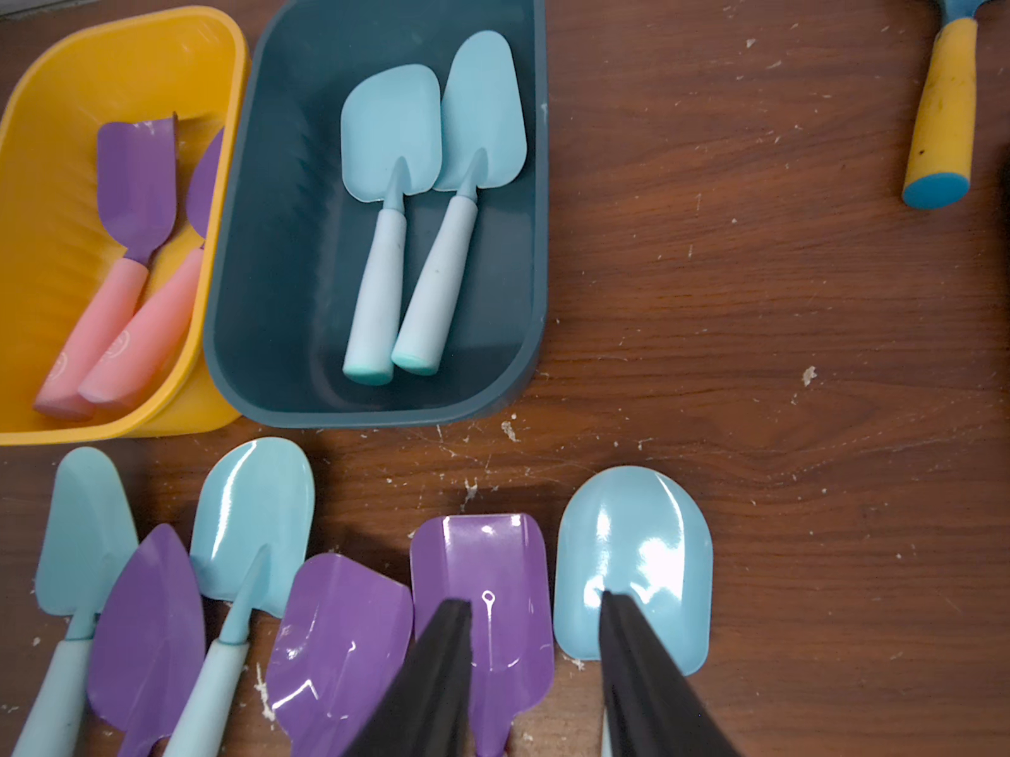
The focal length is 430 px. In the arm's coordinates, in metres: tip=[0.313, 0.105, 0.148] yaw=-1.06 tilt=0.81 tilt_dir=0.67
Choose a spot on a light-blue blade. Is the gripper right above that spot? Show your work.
Light-blue blade: pixel (637, 550)
Going straight down, the gripper lands at: (566, 577)
Error right in the picture ≈ 0.034 m
Error up in the picture ≈ 0.012 m
Picture right, in the arm's axes = (cos(yaw), sin(yaw)) = (cos(-1.06), sin(-1.06)) = (0.489, -0.872)
Picture up, in the arm's axes = (-sin(yaw), cos(yaw)) = (0.872, 0.489)
Move = error right × picture right + error up × picture up = 0.034 × (0.489, -0.872) + 0.012 × (0.872, 0.489) = (0.027, -0.024) m
Goal = tip + move = (0.313, 0.105) + (0.027, -0.024) = (0.340, 0.081) m
Distance to move = √(0.027² + (-0.024)²) = 0.036 m
Lined up (within 0.02 m)? 0.036 ≥ 0.02, so no
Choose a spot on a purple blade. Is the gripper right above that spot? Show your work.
Purple blade: pixel (486, 576)
Going straight down, the gripper lands at: (566, 577)
Error right in the picture ≈ -0.039 m
Error up in the picture ≈ 0.000 m
Picture right, in the arm's axes = (cos(yaw), sin(yaw)) = (cos(-1.06), sin(-1.06)) = (0.489, -0.872)
Picture up, in the arm's axes = (-sin(yaw), cos(yaw)) = (0.872, 0.489)
Move = error right × picture right + error up × picture up = -0.039 × (0.489, -0.872) + 0.000 × (0.872, 0.489) = (-0.019, 0.034) m
Goal = tip + move = (0.313, 0.105) + (-0.019, 0.034) = (0.294, 0.139) m
Distance to move = √((-0.019)² + 0.034²) = 0.039 m
Lined up (within 0.02 m)? 0.039 ≥ 0.02, so no
